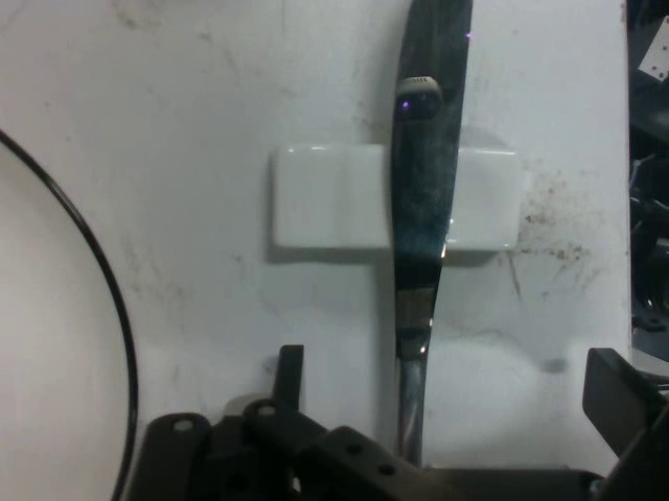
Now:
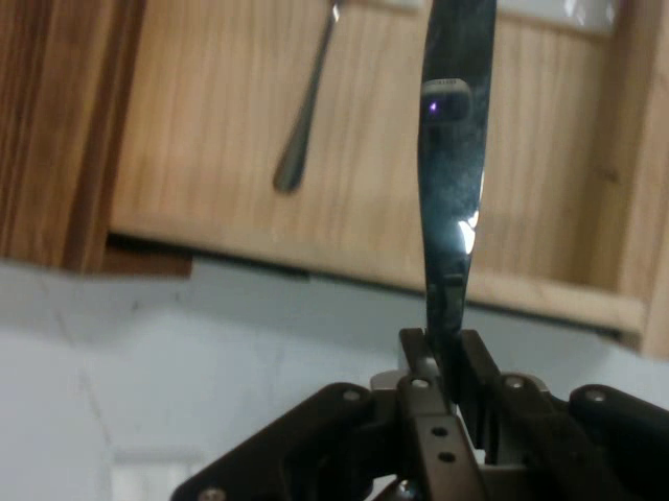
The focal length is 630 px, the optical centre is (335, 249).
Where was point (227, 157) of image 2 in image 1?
out of view
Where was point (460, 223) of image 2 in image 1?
moved
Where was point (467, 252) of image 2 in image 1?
moved
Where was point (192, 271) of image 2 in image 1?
out of view
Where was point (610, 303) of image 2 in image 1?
out of view
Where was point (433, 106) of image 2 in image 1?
moved
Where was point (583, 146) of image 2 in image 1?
out of view
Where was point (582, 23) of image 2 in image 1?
out of view
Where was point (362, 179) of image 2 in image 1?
out of view
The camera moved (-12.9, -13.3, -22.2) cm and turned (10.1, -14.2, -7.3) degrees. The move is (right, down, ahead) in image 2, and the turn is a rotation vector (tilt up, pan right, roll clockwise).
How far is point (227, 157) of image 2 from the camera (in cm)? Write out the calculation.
Match in image 1: out of view, so can't triangulate
Depth by eye ≈ 47.9 cm
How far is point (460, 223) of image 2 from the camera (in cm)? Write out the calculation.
Match in image 1: it moved, so can't triangulate
Depth by eye ≈ 16.9 cm
